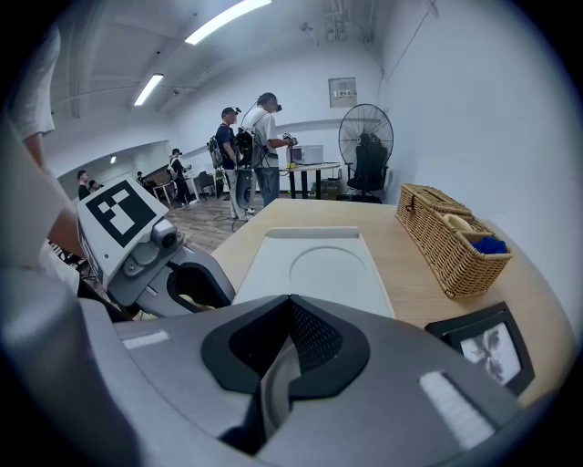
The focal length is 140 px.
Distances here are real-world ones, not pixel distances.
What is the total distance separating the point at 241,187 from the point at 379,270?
69.90 inches

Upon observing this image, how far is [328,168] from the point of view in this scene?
1474 mm

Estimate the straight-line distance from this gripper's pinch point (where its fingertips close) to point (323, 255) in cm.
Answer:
7.1

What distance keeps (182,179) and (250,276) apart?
4287 mm

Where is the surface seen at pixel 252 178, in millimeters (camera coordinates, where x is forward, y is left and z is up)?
(1571, 474, 616)

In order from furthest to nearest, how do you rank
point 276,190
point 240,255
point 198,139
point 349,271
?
point 198,139 → point 276,190 → point 240,255 → point 349,271

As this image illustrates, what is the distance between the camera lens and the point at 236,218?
7.247 ft

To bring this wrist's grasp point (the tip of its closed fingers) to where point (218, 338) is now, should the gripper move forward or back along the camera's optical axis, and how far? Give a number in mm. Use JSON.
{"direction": "back", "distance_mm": 62}

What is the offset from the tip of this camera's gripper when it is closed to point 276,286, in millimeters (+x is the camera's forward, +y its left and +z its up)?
(22, 8, -3)

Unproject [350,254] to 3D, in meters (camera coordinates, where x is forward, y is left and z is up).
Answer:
(0.152, -0.068, -0.030)

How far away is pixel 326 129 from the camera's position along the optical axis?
2.09 metres

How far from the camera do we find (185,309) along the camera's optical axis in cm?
10.3

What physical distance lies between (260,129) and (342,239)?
1.46 meters

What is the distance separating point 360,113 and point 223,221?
8.911ft

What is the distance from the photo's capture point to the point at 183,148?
3.13 metres

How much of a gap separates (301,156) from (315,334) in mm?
1825

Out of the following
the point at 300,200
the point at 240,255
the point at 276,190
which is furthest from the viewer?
the point at 276,190

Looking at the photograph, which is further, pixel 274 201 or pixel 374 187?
pixel 374 187

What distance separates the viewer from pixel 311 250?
16.8 cm

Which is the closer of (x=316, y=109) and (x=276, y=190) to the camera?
(x=276, y=190)

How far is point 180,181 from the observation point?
299.0cm

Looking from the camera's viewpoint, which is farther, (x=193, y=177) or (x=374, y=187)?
(x=193, y=177)

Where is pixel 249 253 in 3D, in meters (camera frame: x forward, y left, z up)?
(0.290, 0.093, -0.052)

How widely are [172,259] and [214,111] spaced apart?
3.94 meters

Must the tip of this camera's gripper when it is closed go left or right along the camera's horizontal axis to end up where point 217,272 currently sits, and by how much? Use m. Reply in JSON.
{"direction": "left", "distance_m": 0.086}

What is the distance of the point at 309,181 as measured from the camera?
98.54 inches

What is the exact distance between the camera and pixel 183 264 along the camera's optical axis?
132 millimetres
